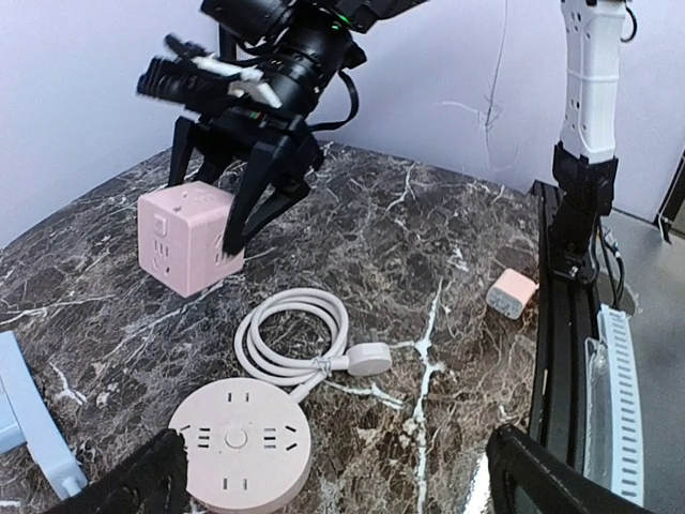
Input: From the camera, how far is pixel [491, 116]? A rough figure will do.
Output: About 624 millimeters
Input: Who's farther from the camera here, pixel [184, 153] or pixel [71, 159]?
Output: Pixel [71, 159]
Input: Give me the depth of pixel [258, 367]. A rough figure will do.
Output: About 299 millimeters
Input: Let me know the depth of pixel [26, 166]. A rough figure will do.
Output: About 434 millimeters
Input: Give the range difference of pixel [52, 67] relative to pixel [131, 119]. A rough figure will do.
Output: About -192 millimeters
